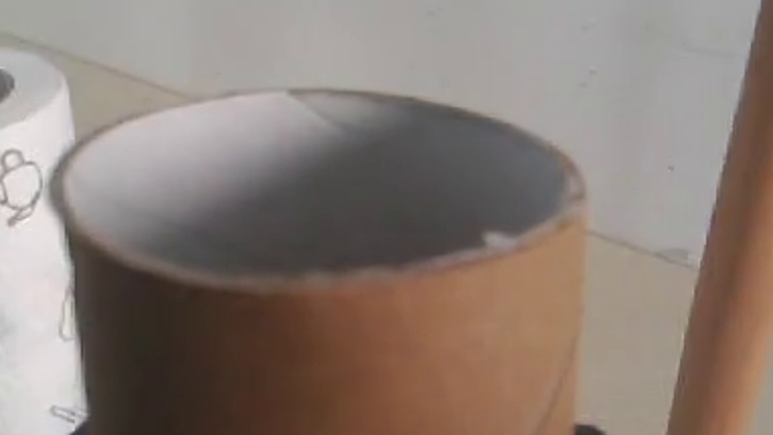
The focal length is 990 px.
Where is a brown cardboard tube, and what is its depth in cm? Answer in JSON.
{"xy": [330, 290], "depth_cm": 7.2}
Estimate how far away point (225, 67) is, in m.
0.83
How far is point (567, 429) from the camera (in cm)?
9.4
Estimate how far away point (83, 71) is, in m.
0.91
